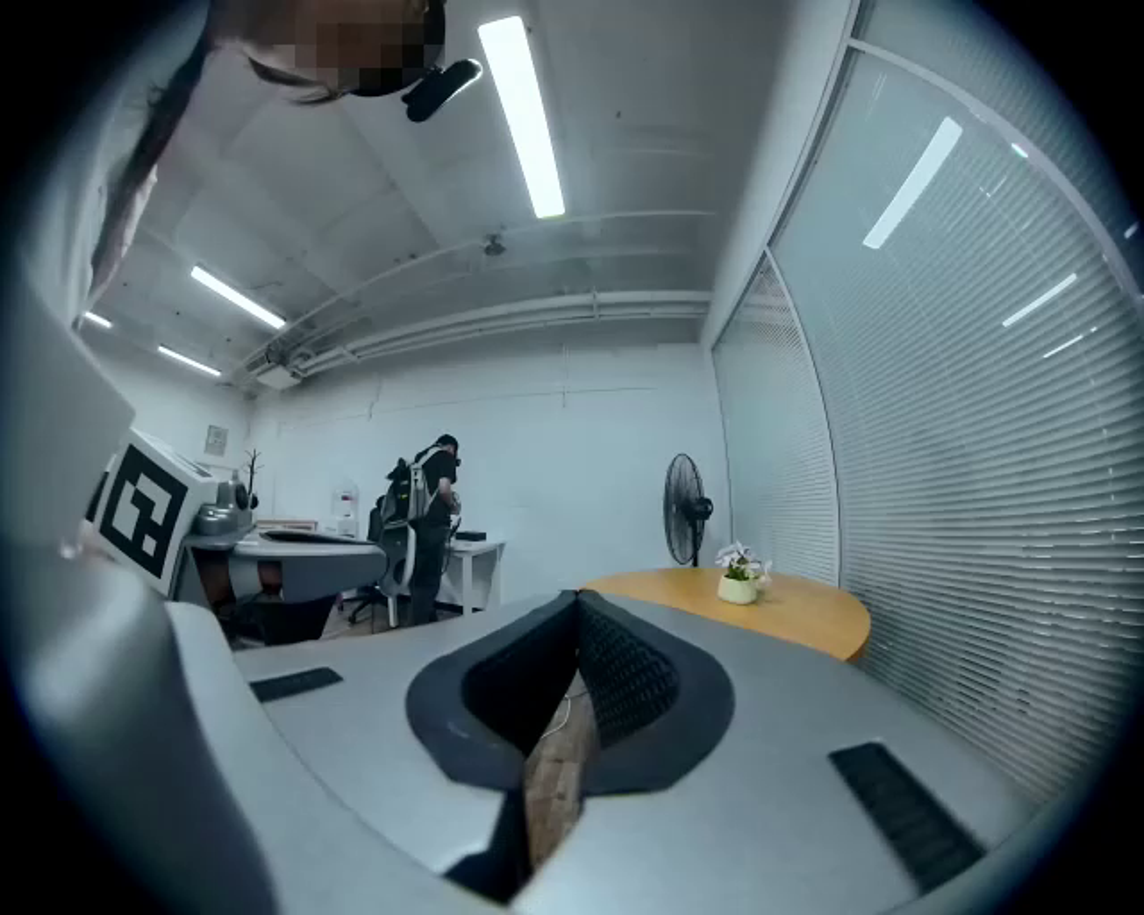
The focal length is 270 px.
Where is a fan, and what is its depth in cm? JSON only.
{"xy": [689, 510], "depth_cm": 178.6}
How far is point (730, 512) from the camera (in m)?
1.85
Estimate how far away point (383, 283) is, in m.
2.53
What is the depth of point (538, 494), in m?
2.38
